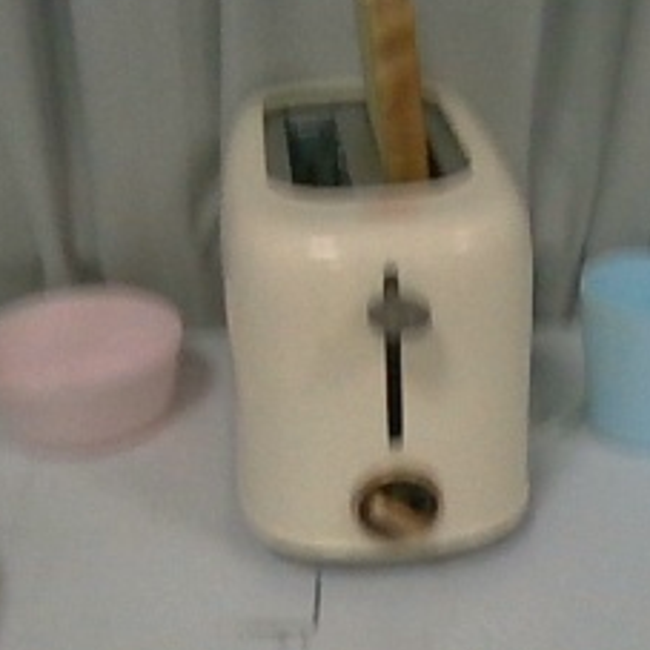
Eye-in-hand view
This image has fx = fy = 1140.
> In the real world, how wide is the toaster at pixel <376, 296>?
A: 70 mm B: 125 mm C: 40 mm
B
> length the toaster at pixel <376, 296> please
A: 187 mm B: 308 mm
A
